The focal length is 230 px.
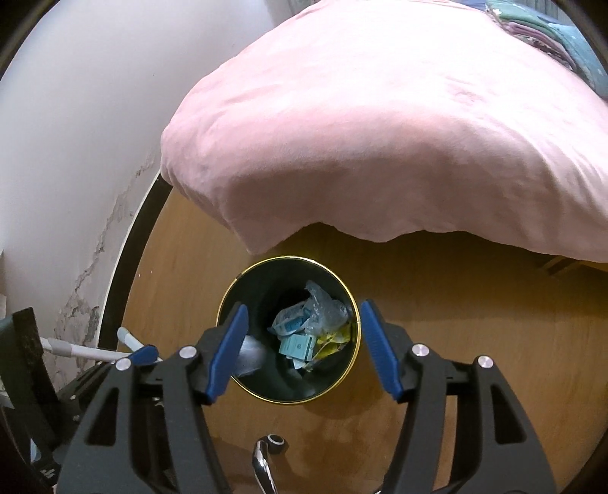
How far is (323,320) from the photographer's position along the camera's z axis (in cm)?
48.9

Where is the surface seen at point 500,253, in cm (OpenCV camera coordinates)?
(60.5, 1.1, 53.7)

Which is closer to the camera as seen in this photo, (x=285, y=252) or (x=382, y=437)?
(x=382, y=437)

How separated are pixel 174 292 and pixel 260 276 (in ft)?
1.719

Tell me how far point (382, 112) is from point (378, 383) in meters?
0.590

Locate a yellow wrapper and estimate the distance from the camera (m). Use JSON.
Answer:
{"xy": [332, 340], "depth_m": 0.501}

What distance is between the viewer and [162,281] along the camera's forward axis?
2.642ft

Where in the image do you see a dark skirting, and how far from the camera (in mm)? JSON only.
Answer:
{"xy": [125, 247], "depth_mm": 819}

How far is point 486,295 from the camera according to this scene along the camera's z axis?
513mm

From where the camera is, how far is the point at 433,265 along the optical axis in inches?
23.21

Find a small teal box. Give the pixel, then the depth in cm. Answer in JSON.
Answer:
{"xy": [298, 348], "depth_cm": 53.9}

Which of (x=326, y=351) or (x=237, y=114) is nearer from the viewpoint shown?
(x=237, y=114)

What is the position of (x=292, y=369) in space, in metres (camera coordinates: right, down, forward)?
(-0.035, 0.304, 0.540)

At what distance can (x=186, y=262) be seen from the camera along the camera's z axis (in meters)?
0.806

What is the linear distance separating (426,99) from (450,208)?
0.162 m

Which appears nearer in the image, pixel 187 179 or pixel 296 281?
pixel 187 179

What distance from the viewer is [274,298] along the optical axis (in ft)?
1.827

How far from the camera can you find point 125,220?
31.80 inches

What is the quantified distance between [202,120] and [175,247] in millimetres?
661

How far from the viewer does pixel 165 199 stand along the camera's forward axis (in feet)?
3.277
